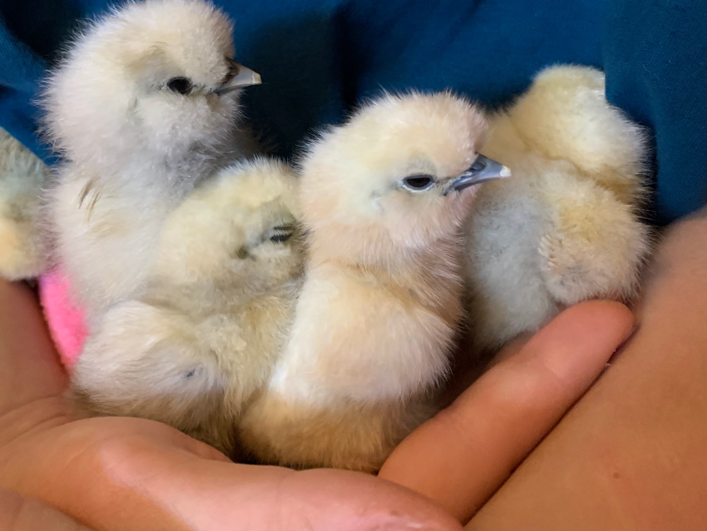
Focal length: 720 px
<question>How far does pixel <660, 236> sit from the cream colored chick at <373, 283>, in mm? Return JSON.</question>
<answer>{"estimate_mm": 65}</answer>
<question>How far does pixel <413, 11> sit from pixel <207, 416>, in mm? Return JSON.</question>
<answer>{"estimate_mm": 104}</answer>
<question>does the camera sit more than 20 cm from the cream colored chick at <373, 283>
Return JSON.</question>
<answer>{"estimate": false}</answer>
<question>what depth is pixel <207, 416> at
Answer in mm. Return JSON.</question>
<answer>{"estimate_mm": 147}</answer>
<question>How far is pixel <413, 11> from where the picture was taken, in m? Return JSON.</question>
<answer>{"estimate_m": 0.171}</answer>
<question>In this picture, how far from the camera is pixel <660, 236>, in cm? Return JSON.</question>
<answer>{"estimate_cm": 15.5}</answer>
